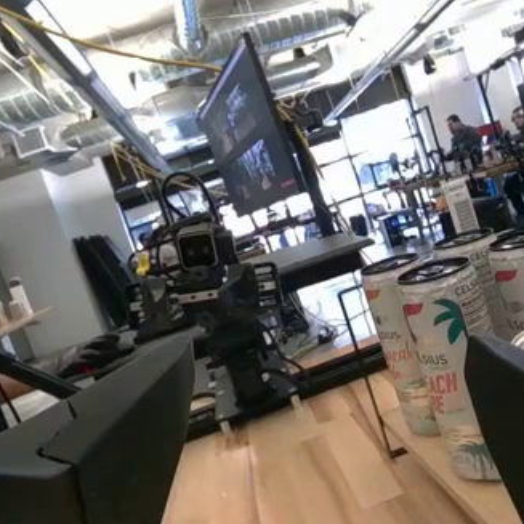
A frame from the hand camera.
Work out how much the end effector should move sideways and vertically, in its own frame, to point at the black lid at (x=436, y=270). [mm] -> Right 95 mm; down 80 mm.
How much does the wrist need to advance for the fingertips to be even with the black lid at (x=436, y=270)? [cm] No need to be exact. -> Approx. 26 cm.
